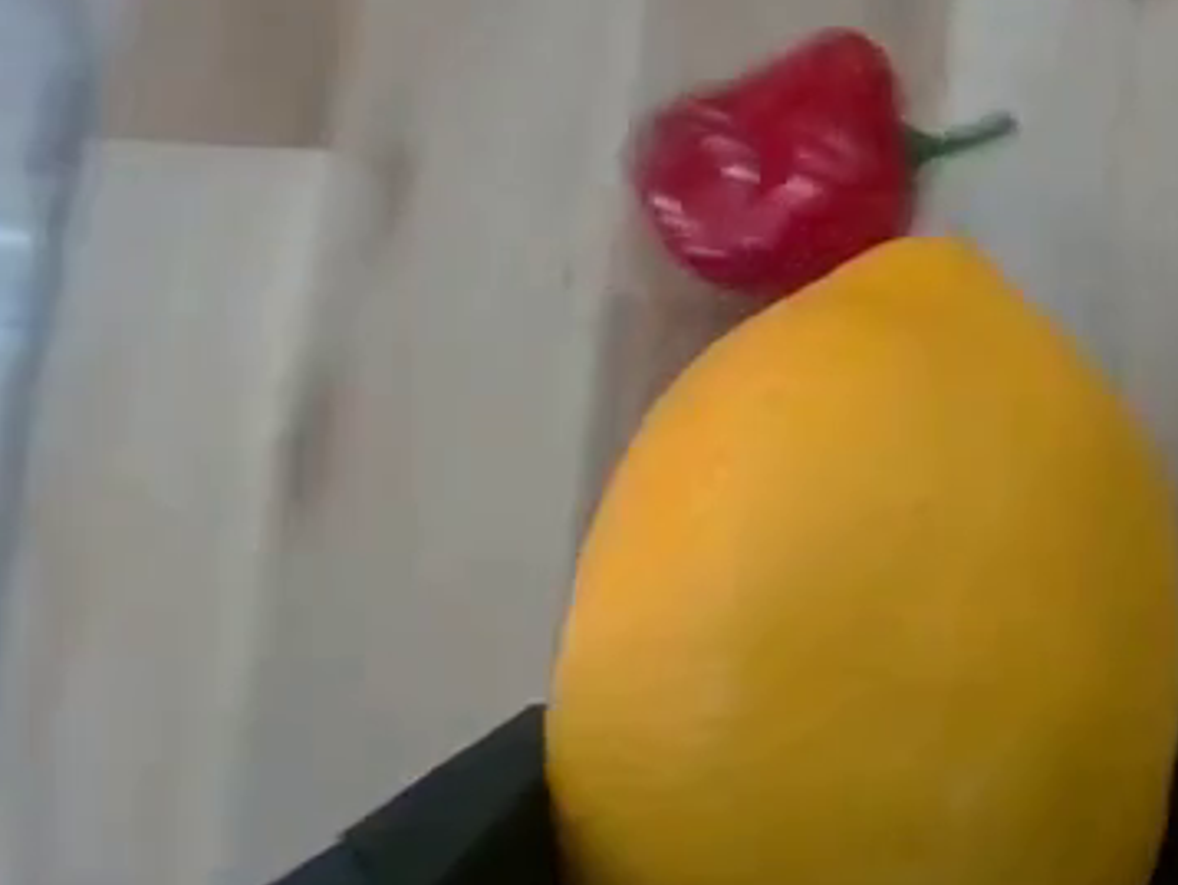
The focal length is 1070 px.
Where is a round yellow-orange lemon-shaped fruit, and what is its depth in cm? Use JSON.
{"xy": [860, 725], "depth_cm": 7.5}
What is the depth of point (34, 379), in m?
0.15
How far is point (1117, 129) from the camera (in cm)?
14.3
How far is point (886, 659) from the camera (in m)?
0.07
